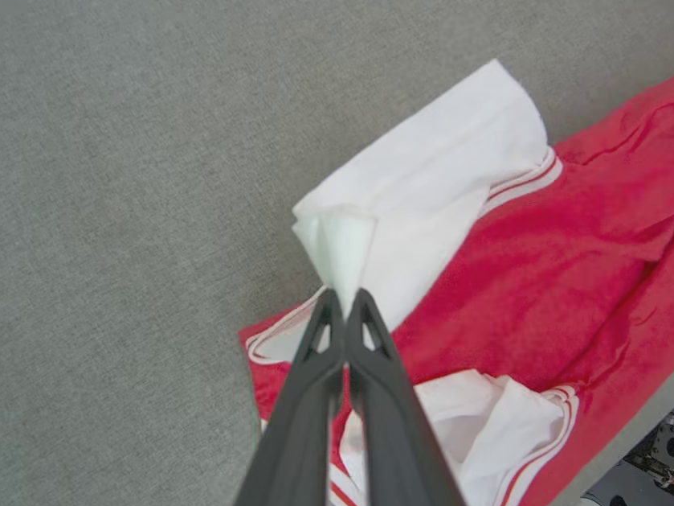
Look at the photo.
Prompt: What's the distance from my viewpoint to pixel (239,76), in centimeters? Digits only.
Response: 23.4

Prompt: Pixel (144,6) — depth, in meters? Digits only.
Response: 0.239

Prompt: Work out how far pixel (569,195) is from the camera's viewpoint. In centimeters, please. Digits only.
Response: 22.0

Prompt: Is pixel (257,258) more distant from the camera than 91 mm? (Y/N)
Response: Y.

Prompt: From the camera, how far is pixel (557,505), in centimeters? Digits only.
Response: 24.3

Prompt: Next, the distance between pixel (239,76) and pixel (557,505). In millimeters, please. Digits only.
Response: 326

